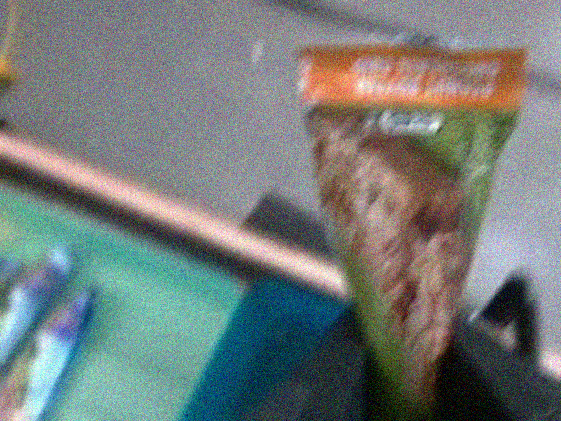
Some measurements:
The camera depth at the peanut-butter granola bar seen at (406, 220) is 0.087 m.
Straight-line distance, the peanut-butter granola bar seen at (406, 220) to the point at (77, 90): 1.702 m.
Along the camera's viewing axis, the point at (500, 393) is 0.063 m out.
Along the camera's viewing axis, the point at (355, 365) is 0.075 m out.
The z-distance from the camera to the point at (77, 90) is 1.632 m.
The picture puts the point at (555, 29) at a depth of 1.659 m.
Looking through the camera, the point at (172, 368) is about 0.408 m away.
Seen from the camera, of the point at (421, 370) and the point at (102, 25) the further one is the point at (102, 25).
